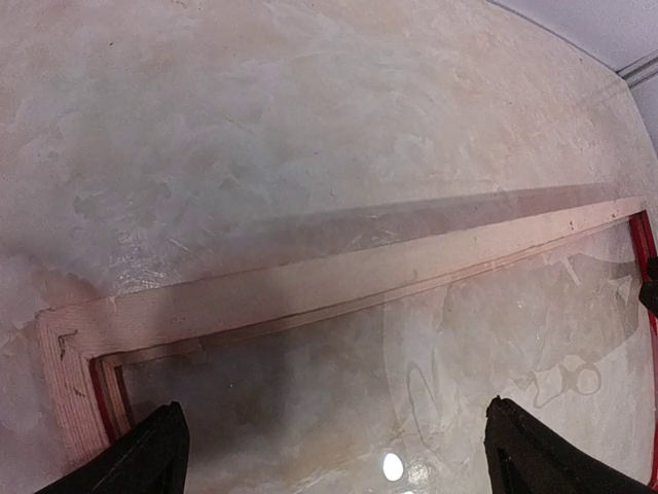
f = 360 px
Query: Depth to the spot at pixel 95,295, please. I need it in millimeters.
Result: 102 millimeters.
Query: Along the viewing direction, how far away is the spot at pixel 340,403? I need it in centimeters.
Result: 13 centimeters.
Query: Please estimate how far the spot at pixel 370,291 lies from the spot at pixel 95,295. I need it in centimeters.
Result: 10 centimeters.
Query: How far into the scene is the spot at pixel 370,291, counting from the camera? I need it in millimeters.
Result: 136 millimeters.
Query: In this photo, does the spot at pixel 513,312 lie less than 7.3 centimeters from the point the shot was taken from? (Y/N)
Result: N.
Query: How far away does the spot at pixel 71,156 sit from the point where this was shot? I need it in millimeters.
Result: 106 millimeters.
